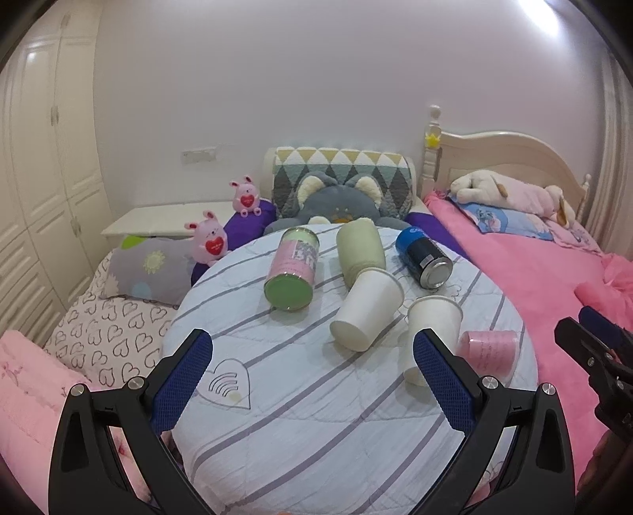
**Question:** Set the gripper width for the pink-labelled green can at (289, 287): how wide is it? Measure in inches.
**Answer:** 2.3 in

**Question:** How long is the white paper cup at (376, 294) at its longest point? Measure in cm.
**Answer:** Looks like 10.4 cm.

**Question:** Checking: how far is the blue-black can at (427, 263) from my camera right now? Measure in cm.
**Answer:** The blue-black can at (427, 263) sits about 34.8 cm away.

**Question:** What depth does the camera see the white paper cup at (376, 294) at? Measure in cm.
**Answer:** The camera is 27.6 cm from the white paper cup at (376, 294).

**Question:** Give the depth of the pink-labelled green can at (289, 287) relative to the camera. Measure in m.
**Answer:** Depth: 0.309 m.

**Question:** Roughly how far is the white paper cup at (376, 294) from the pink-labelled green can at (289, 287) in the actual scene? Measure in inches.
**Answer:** 4.3 in

